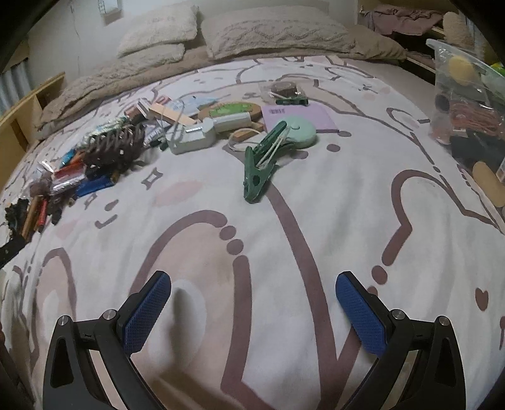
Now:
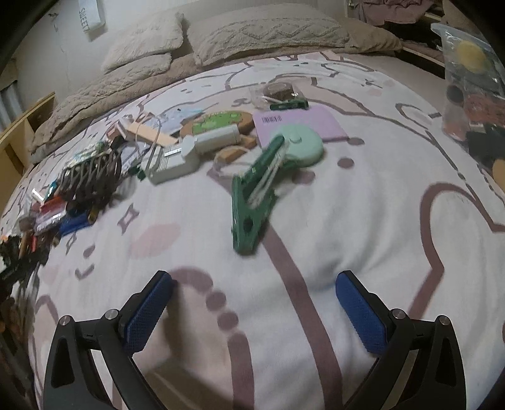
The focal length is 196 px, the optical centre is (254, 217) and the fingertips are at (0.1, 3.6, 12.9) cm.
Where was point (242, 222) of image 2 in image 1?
[252, 178]
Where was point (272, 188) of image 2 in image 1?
[274, 159]
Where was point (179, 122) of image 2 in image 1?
[195, 107]
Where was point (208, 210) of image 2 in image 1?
[224, 172]
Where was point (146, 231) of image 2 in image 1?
[170, 186]
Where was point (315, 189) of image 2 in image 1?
[307, 163]
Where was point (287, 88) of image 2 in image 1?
[292, 87]
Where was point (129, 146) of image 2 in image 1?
[148, 124]
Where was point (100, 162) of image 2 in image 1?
[126, 133]
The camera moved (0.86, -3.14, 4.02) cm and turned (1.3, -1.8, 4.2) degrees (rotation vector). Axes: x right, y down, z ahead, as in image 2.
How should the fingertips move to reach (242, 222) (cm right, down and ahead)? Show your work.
Same point in image 1: (252, 178)
Lens distortion: small
Without the rotation = (252, 178) rotated by (-1.3, 1.8, -4.2) degrees = (255, 183)
Parallax in y = 183 - 222 = -39 px
Pixels from centre = 183 - 217 = -34 px
Depth = (focal length * move down - pixels from centre * move ahead) / parallax = (196 * (-3.14) - (-34) * 4.02) / (-39) = (-615.44 - (-136.68)) / (-39) = -478.76 / (-39) = 12.3 cm
Right of the camera = (x - centre x) * depth / focal length = (242 - 254) * 12.3 / 196 = -0.8 cm
Down from the camera = (y - centre y) * depth / focal length = (222 - 217) * 12.3 / 196 = 0.3 cm
From the fingertips = (right, down, depth) - fingertips = (-0.8, 0.3, 12.3) - (0.1, 3.6, 12.9) = (-0.9, -3.3, -0.6) cm
Between the fingers? no
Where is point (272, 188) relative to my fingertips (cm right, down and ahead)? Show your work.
Same point in image 1: (274, 159)
Lens distortion: too large to triangulate
Estimated depth ~ 13.8 cm
Right of the camera = (x - centre x) * depth / focal length = (272 - 254) * 13.8 / 196 = 1.3 cm
Down from the camera = (y - centre y) * depth / focal length = (188 - 217) * 13.8 / 196 = -2.0 cm
From the fingertips = (right, down, depth) - fingertips = (1.3, -2.0, 13.8) - (0.1, 3.6, 12.9) = (1.2, -5.6, 0.9) cm
Between the fingers? no
